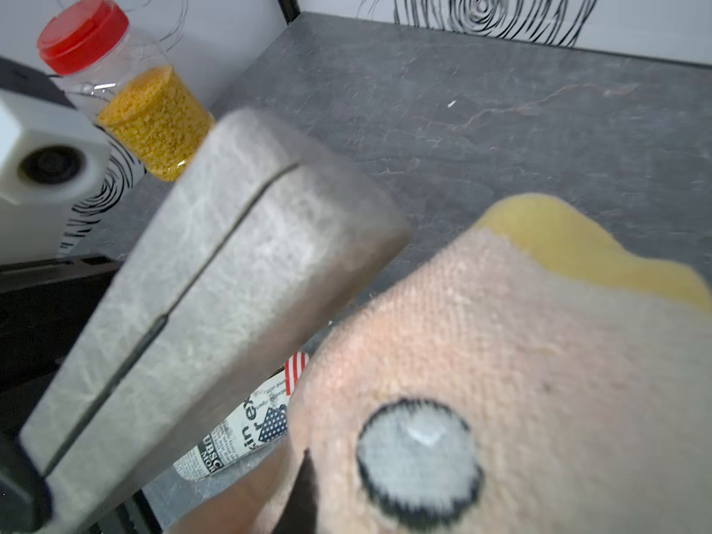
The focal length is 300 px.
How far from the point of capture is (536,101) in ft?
1.250

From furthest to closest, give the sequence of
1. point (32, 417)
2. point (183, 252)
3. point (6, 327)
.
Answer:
point (6, 327) > point (32, 417) > point (183, 252)

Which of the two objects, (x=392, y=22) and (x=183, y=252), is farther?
(x=392, y=22)

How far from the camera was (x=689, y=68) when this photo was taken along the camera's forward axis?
1.128 ft

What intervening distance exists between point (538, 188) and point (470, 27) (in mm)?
327

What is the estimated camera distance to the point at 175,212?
0.060 meters

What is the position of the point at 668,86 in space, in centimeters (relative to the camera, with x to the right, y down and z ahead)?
(35.5, -19.1, 34.1)

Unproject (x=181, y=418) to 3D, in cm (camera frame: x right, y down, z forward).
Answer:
(-4.3, 3.5, 7.3)

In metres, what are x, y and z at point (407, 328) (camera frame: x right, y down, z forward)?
(0.011, 0.012, 0.065)

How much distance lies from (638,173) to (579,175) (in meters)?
0.051

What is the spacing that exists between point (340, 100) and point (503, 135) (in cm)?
25.6

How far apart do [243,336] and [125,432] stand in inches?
1.84

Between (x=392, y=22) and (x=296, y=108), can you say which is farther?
(x=392, y=22)

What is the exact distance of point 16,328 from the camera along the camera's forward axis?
131mm

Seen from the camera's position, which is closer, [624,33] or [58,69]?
[58,69]

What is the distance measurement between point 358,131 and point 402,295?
0.420 m

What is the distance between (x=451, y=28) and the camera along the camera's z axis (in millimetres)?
507

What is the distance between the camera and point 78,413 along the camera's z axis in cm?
8.0

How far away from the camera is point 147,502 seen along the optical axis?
0.302 metres

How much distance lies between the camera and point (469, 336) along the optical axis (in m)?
0.061

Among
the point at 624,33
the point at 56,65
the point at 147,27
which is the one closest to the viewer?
the point at 56,65

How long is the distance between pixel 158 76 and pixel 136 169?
0.762ft

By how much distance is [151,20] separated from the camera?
51.4cm
